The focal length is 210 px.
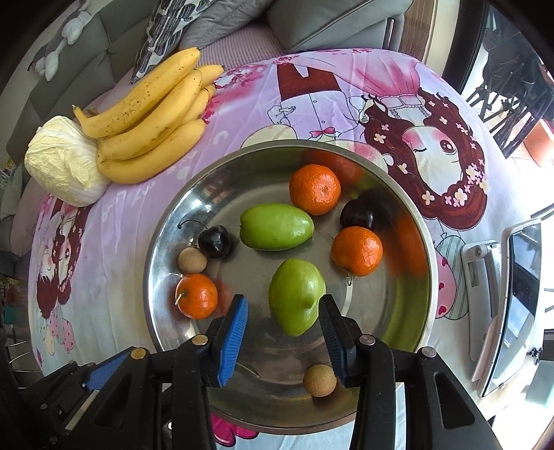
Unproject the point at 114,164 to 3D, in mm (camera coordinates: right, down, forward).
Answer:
(-222, -107, 205)

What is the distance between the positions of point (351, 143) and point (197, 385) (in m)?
0.215

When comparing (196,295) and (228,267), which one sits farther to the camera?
(228,267)

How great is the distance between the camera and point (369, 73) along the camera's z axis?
21.3 cm

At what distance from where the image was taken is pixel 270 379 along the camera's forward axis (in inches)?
5.91

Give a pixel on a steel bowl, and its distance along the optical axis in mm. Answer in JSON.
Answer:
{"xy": [155, 242], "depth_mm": 165}

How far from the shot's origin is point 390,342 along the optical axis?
135 mm

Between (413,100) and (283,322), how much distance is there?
295 mm

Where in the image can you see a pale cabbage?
(62, 170)

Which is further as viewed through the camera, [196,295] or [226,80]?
[226,80]

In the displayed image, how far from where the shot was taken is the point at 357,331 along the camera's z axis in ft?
0.284

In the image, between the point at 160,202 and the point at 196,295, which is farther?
the point at 160,202

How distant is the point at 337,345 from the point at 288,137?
0.633 feet

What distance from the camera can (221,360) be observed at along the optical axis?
0.071 m

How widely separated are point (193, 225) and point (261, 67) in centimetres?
28.7

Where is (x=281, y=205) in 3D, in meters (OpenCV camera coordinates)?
(0.000, -0.028, 0.153)

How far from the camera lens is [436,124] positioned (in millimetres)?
171

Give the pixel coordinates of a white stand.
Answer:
(482, 288)

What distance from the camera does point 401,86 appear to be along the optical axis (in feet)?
0.643

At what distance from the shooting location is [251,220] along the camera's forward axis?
0.499 ft
